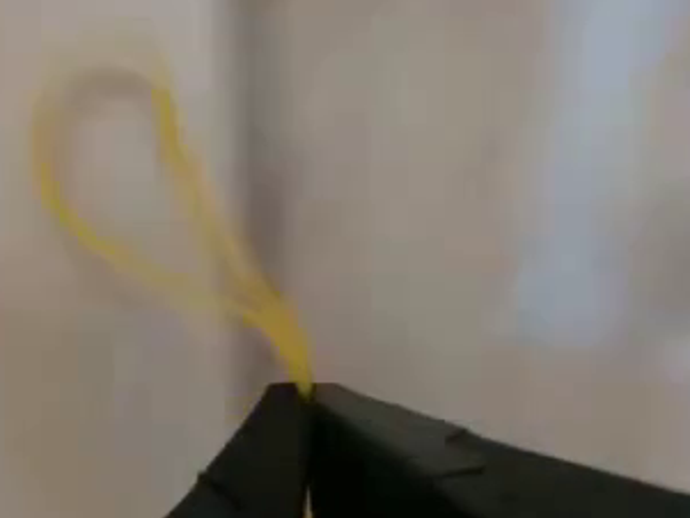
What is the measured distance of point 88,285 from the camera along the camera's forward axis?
11.5 centimetres

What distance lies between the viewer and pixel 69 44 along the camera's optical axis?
117 mm

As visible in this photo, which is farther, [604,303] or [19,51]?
[604,303]

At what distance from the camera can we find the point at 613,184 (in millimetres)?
144

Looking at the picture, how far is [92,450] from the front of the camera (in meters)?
0.114

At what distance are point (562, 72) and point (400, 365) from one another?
0.061 metres

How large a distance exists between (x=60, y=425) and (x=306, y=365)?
41 millimetres

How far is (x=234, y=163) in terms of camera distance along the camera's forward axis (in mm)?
124

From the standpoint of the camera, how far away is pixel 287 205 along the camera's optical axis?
126 millimetres

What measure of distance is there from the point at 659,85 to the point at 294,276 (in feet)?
0.252

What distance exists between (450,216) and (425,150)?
0.012 m

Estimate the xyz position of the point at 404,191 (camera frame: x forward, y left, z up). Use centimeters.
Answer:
(13.2, -1.0, 1.2)

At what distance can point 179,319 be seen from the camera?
0.119m

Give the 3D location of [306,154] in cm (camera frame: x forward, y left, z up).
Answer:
(12.7, 0.7, 1.8)

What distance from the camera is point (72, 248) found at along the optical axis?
0.377ft

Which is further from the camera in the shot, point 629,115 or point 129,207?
point 629,115

